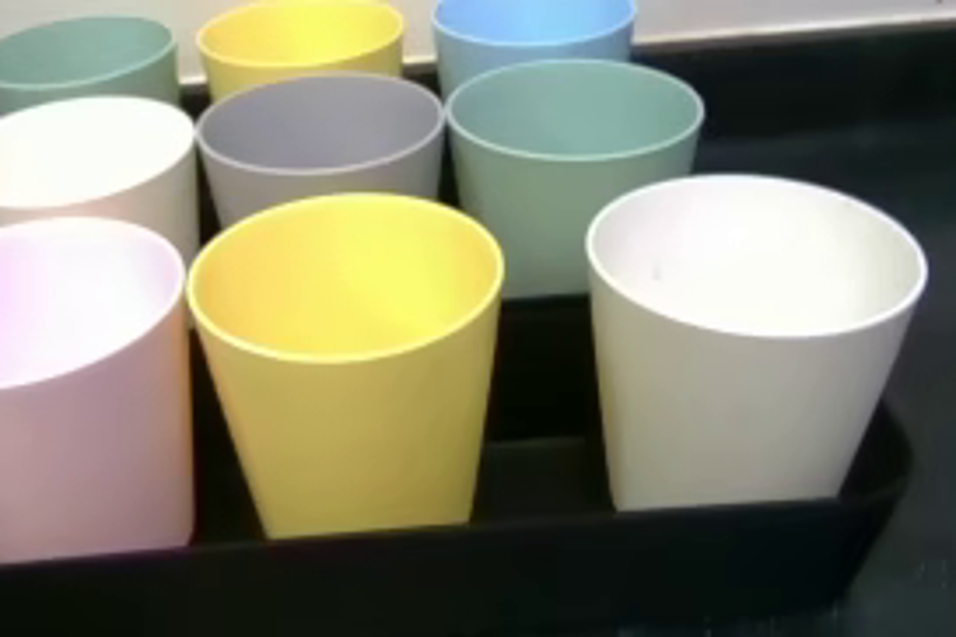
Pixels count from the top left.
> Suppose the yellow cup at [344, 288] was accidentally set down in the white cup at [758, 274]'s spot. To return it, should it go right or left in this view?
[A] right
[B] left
[B] left
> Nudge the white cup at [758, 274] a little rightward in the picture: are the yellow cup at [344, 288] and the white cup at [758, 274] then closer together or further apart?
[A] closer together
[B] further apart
[B] further apart
